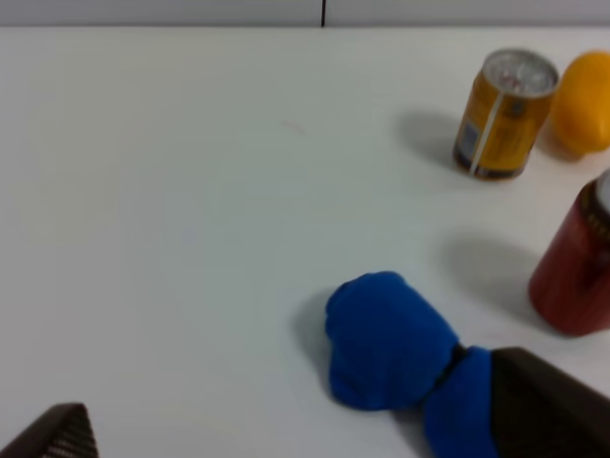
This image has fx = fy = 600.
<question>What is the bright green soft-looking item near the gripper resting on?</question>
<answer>It's blue, not green, and rests on the white surface.</answer>
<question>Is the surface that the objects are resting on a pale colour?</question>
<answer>Yes, the surface is whitish.</answer>
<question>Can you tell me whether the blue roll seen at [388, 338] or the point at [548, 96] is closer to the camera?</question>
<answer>It's the blue roll seen at [388, 338].</answer>
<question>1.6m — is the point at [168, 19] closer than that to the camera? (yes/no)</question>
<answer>yes</answer>
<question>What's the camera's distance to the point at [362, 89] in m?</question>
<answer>Close to 0.632m.</answer>
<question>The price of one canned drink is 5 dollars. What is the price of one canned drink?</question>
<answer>5 dollars</answer>
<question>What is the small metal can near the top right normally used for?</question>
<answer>Holding a drink</answer>
